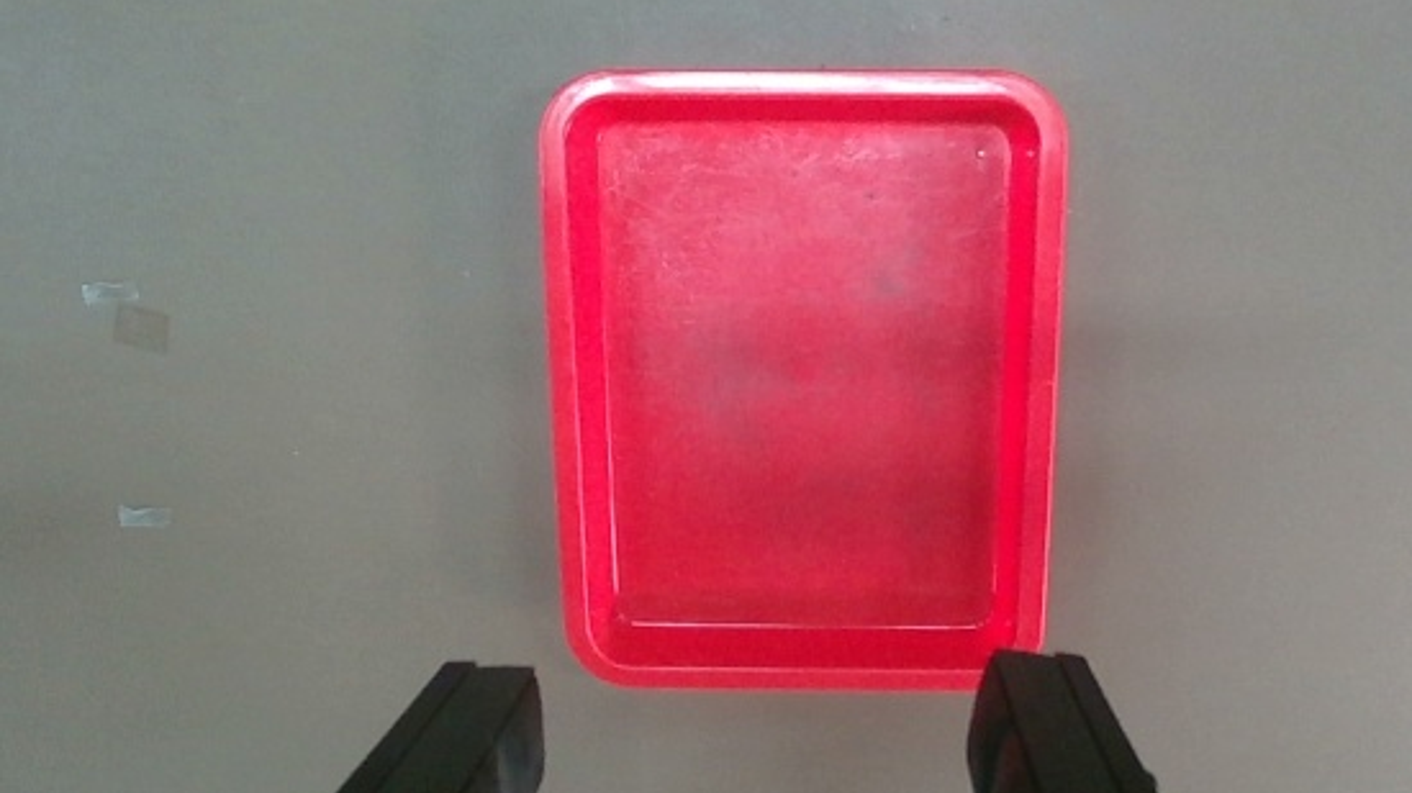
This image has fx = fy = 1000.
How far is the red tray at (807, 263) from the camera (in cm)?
54.0
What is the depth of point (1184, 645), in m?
0.577
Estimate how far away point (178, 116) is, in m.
0.529
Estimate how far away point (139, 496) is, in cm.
57.2
